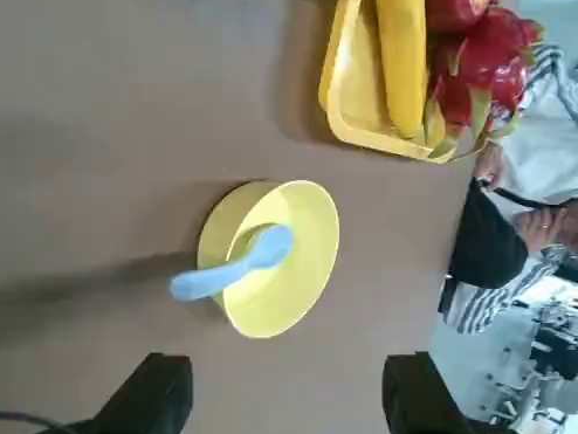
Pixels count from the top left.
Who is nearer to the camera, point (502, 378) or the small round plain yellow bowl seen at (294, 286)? the small round plain yellow bowl seen at (294, 286)
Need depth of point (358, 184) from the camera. around 455mm
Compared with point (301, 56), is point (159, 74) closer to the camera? yes
